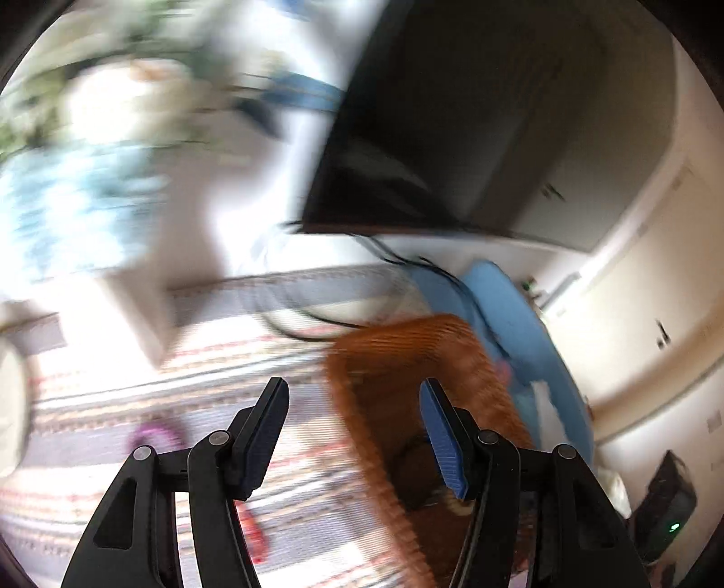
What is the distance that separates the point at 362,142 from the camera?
129 millimetres

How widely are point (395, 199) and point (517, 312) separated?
0.33 m

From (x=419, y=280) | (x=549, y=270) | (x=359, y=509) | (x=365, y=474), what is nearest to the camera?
(x=365, y=474)

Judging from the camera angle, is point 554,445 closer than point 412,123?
No

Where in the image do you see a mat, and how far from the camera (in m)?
(136, 398), 0.188 m

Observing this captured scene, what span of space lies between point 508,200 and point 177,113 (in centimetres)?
26.8

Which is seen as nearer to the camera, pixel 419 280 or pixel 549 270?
pixel 419 280

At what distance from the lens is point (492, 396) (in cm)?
27.5

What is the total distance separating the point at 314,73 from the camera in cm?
15.1

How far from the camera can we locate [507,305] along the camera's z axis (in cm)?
40.5

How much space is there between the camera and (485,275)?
1.422ft

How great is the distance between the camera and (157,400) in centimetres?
19.7

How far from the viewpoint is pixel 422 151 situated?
14.7cm

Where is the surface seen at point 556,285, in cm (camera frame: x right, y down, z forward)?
(127.0, -14.9, 143.2)

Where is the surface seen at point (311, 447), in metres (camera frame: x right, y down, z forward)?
(-0.040, 0.127, 0.231)

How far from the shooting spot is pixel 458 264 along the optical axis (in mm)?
525

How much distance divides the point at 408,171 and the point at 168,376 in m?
0.27

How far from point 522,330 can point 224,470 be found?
0.44 metres
